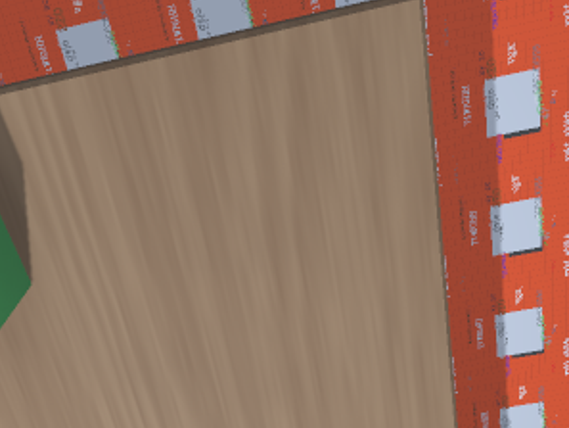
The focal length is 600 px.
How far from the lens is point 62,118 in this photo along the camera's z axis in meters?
0.211

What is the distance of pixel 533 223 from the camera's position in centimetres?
105.7

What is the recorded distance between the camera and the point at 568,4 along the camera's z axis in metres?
0.949

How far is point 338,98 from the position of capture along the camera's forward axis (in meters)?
0.218

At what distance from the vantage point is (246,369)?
25.1 cm

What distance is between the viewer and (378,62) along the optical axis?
21.6 cm

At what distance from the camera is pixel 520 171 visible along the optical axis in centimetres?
102.5

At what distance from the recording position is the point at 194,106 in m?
0.215
